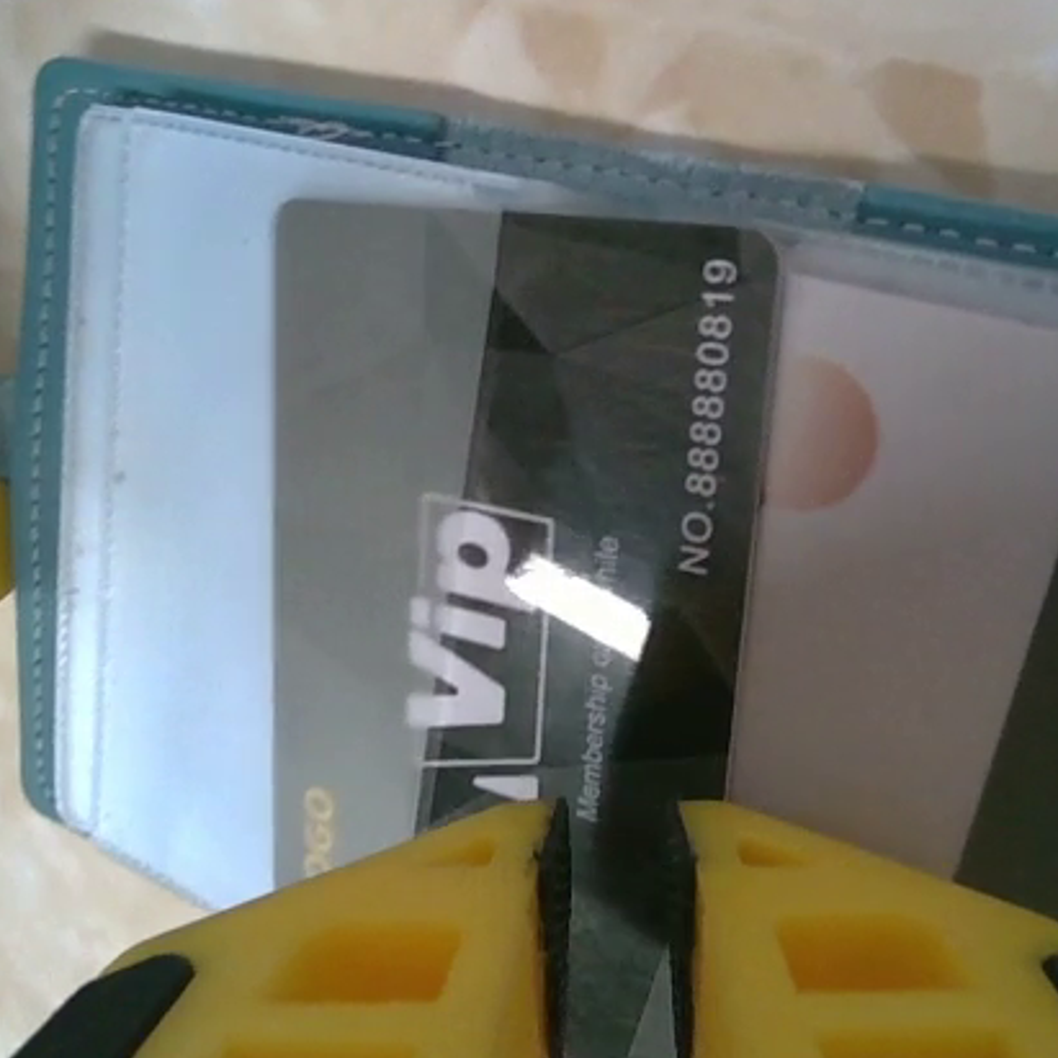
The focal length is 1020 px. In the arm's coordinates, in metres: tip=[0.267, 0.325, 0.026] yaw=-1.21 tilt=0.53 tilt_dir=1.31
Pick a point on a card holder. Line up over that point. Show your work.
Card holder: at (163, 178)
Spot straight below the gripper: (637, 829)
Offset right in the picture ≈ -0.057 m
Offset up in the picture ≈ 0.064 m
Picture right, in the arm's axes = (cos(yaw), sin(yaw)) = (cos(-1.21), sin(-1.21)) = (0.353, -0.936)
Picture up, in the arm's axes = (-sin(yaw), cos(yaw)) = (0.936, 0.353)
Move = offset right × picture right + offset up × picture up = -0.057 × (0.353, -0.936) + 0.064 × (0.936, 0.353) = (0.040, 0.076) m
New position = tip + move = (0.267, 0.325) + (0.040, 0.076) = (0.307, 0.401) m
Distance to move = √(0.040² + 0.076²) = 0.086 m
Already lined up (within 0.02 m)? 0.086 ≥ 0.02, so no
